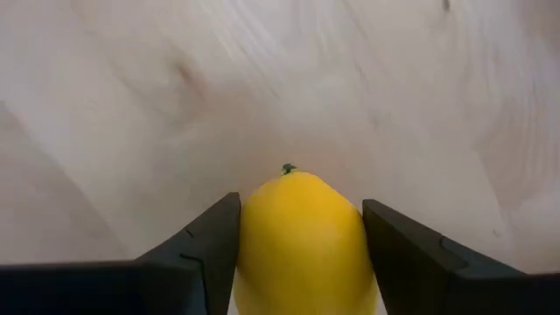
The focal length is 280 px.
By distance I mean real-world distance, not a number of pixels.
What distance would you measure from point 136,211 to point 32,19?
9.5 cm

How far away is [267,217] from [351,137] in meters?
0.077

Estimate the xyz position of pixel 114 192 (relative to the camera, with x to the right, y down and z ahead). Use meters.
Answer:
(-0.084, 0.017, 0.140)

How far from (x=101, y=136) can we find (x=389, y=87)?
0.145 metres

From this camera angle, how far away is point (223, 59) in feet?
0.437

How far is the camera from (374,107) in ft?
0.483

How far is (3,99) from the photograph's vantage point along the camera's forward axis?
0.412 ft

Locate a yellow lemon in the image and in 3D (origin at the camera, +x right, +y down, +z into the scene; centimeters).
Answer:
(301, 241), at (0.6, 2.5, 8.6)

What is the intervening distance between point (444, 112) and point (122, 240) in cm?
18.4

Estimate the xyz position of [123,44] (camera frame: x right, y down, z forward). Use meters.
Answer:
(-0.071, -0.052, 0.127)

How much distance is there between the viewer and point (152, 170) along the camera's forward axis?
0.140m

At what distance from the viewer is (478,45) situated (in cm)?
14.7

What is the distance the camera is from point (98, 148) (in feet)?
0.443

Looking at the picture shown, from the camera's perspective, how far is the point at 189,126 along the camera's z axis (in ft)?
0.453

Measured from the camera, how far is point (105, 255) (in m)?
0.147

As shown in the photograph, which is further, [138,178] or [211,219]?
[138,178]

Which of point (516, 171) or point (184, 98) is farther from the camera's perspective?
point (516, 171)

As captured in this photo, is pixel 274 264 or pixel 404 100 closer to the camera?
pixel 274 264
